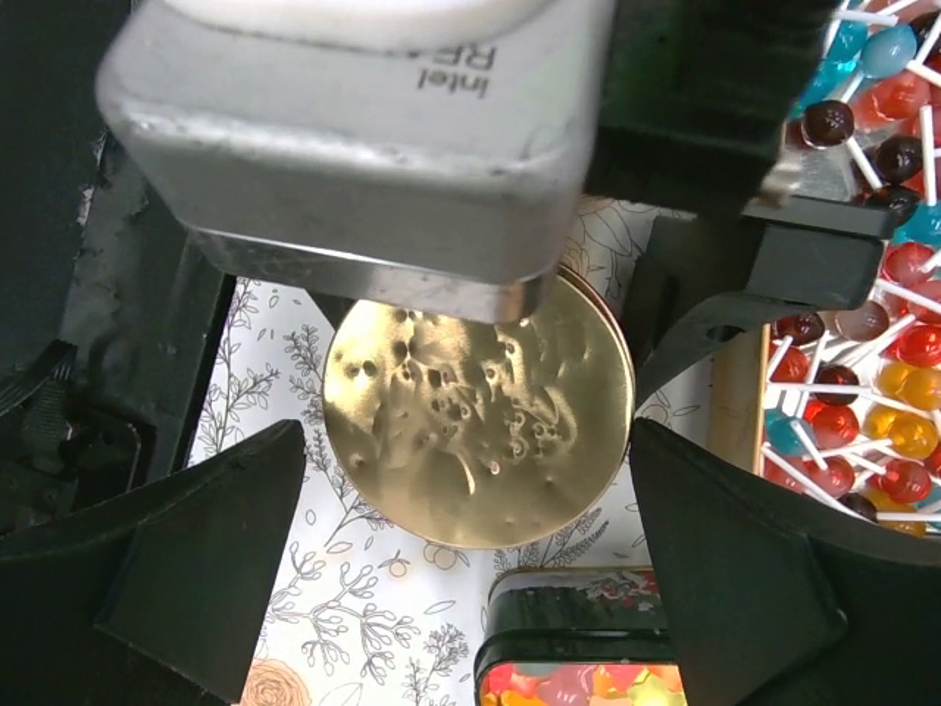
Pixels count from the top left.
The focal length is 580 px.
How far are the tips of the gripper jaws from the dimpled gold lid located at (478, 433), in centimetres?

Distance is 0.4 centimetres.

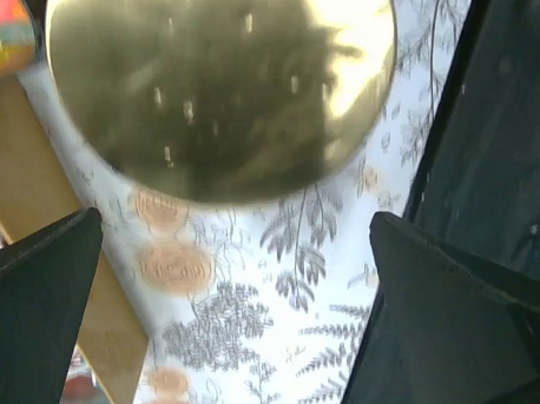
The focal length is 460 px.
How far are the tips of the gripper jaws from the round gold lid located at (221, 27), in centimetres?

Distance is 6.7 centimetres.

